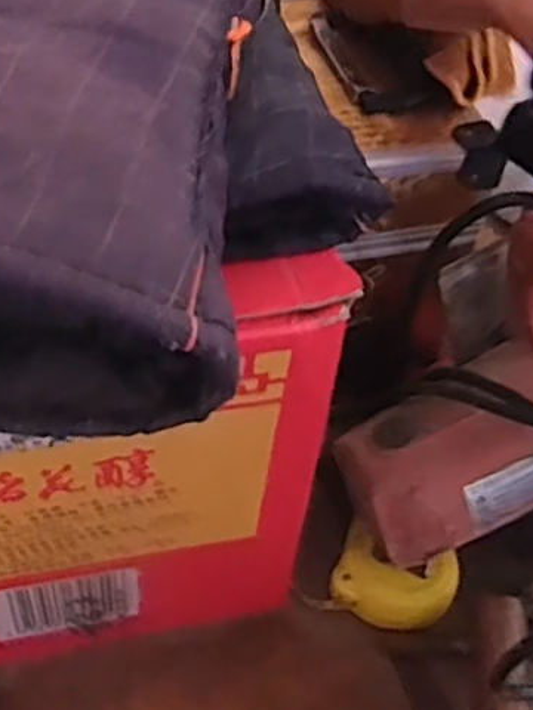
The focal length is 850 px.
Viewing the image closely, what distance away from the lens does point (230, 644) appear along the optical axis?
49.2 cm

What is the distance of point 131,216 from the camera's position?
24.5 cm

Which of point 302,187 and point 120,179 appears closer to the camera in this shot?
point 120,179

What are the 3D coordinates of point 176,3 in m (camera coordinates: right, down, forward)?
(-0.032, -0.126, 0.299)

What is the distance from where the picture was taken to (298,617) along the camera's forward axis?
50.6 centimetres

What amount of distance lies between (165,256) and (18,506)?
170mm

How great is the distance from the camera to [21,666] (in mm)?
473

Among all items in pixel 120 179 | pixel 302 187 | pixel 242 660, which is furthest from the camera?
pixel 242 660

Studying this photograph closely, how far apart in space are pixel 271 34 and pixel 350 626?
0.332 metres

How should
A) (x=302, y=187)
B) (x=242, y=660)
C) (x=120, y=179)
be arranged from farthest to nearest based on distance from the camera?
(x=242, y=660) > (x=302, y=187) > (x=120, y=179)

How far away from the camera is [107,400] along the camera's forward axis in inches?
10.55

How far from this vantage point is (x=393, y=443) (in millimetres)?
448

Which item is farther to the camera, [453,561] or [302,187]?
[453,561]

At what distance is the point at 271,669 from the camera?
0.485 meters

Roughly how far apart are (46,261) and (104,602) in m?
0.275

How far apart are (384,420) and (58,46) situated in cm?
26.2

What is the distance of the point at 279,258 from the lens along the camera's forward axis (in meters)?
0.341

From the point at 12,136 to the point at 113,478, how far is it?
0.546ft

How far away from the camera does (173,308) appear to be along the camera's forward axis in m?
0.240

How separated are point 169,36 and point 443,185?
0.226m

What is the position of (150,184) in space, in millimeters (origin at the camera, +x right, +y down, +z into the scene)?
(-35, -52, 253)

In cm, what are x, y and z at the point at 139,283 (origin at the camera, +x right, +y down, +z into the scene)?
(-3.6, -2.1, 23.9)
